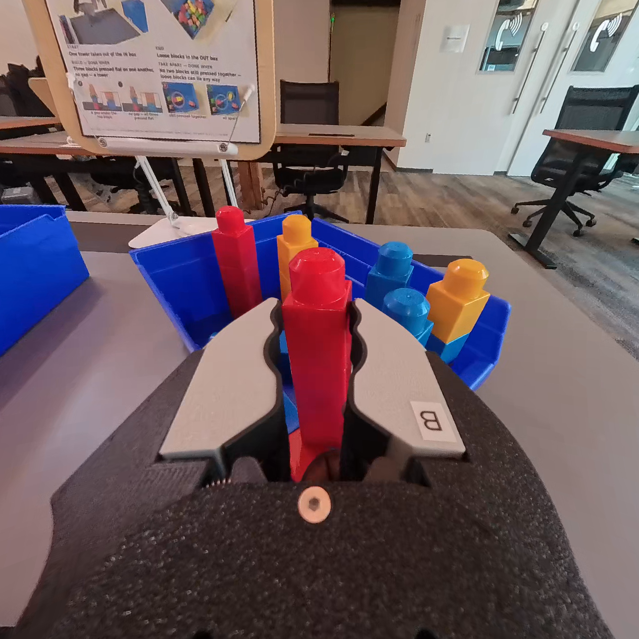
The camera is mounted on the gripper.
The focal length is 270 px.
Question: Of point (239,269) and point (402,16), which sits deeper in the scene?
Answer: Point (402,16)

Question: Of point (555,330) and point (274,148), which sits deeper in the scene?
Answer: Point (274,148)

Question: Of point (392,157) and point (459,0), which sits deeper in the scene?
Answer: Point (392,157)

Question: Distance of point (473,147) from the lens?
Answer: About 3.93 m

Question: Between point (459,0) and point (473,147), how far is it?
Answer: About 1.57 m

